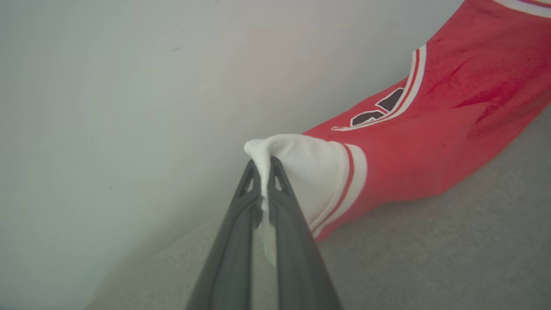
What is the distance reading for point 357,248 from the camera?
0.616ft

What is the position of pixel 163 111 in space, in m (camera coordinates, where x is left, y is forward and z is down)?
(0.156, 0.299, -0.054)

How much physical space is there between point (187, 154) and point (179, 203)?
11.5 centimetres

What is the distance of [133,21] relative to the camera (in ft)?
0.76

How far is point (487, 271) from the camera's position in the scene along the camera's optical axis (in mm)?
143

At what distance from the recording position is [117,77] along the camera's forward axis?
0.26 metres

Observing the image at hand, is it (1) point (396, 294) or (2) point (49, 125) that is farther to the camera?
(2) point (49, 125)

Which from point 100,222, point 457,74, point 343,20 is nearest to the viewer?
point 457,74

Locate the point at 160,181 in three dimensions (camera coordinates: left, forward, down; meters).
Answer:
(0.194, 0.360, 0.054)

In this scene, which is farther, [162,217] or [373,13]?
[162,217]

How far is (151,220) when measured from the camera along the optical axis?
402 millimetres

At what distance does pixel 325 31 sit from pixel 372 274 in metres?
0.31

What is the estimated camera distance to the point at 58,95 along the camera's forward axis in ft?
0.80

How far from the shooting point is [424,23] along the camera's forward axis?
35.9 centimetres

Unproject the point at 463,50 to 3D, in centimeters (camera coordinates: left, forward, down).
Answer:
(-23.7, 25.1, -12.4)

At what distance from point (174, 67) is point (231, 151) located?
0.524ft

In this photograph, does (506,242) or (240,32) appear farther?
(240,32)

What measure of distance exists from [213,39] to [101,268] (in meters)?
0.51

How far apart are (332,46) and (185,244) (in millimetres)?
358

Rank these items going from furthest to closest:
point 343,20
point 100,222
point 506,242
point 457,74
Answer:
point 100,222, point 343,20, point 457,74, point 506,242

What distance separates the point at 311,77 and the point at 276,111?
0.262 ft

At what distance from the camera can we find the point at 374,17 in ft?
1.06

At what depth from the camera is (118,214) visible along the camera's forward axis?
36.9 centimetres
